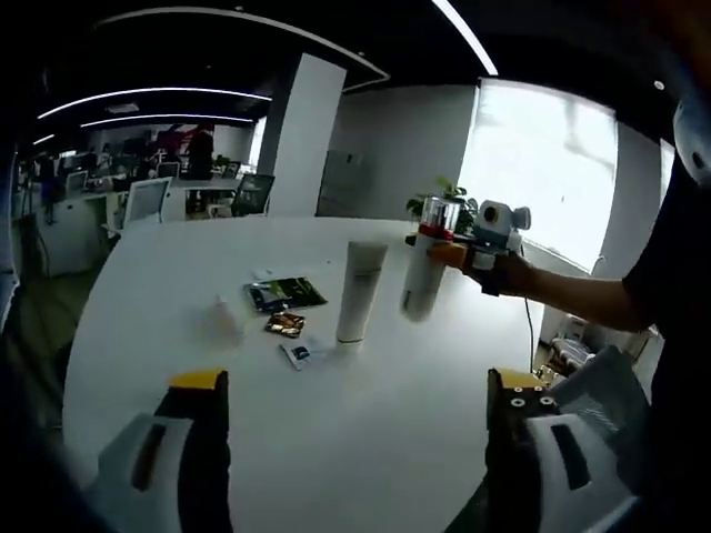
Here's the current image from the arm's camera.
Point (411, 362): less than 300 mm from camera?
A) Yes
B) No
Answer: B
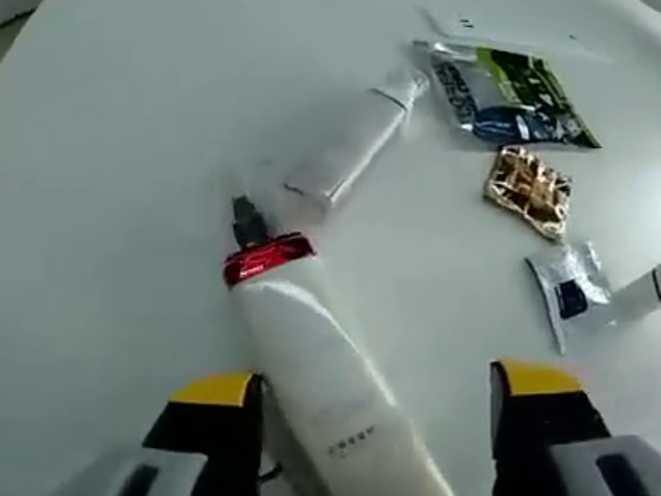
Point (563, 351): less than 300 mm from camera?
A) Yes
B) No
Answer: A
